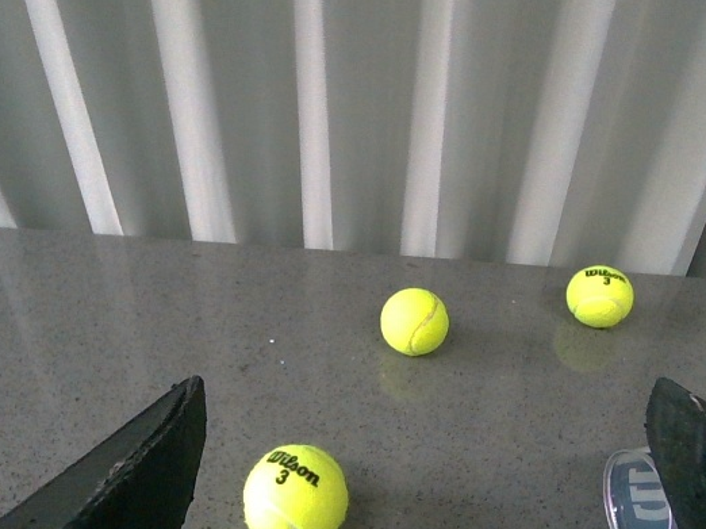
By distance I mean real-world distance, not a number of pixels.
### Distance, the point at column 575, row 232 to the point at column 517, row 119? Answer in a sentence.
The distance of the point at column 575, row 232 from the point at column 517, row 119 is about 17.0 cm.

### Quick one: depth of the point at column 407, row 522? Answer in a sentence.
The z-distance from the camera to the point at column 407, row 522 is 37.1 cm.

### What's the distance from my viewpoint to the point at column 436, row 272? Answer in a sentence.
Measured from the camera, the point at column 436, row 272 is 68.8 cm away.

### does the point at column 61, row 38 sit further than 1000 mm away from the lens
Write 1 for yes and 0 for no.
0

